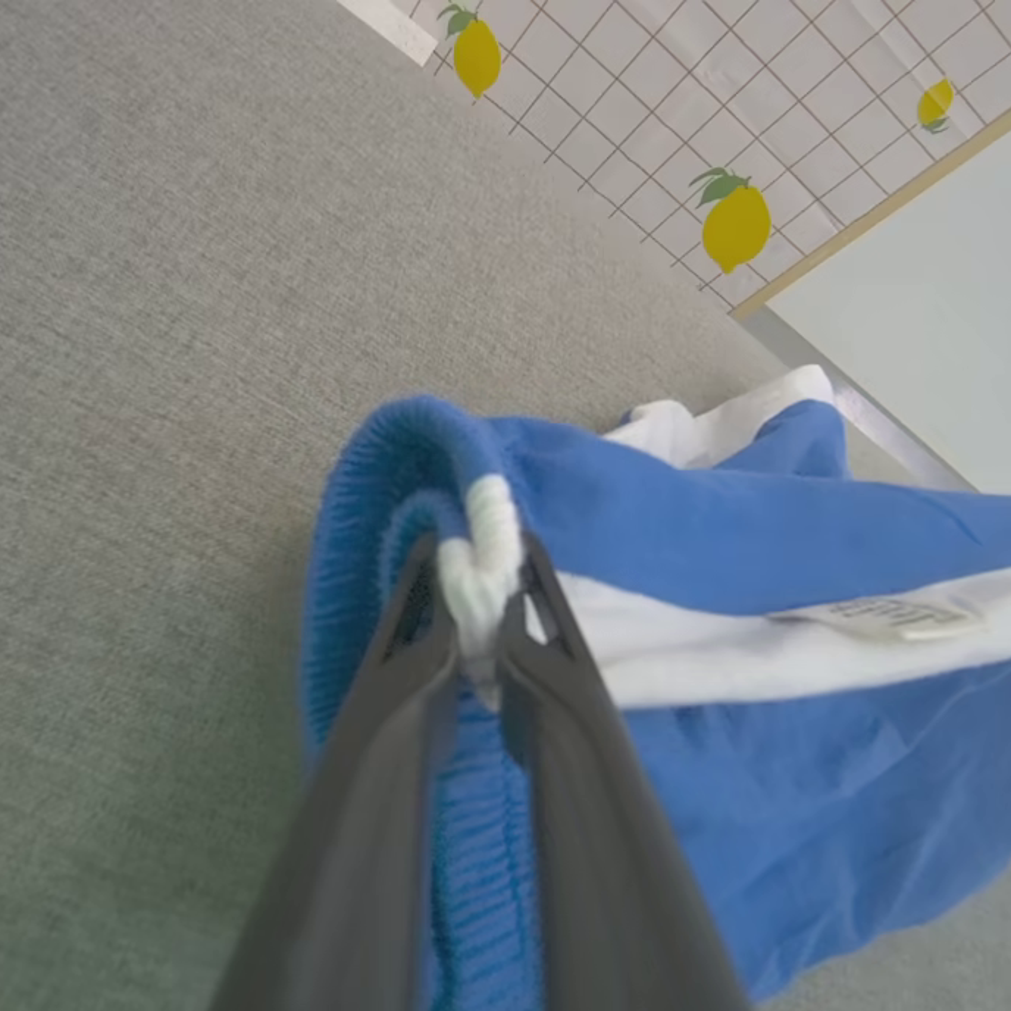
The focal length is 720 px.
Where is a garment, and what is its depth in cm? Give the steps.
Position in the image: (907, 806)
Edges: (796, 373), (839, 953)
Apparent size = sqrt((839 - 796)^2 + (953 - 373)^2) = 582 px
Real size ≈ 18.4 cm
Distance = focal length * real size / apparent size = 720 * 18.4 / 582 = 22.8 cm
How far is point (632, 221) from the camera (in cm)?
81.1
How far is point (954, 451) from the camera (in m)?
1.169
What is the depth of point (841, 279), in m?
0.983
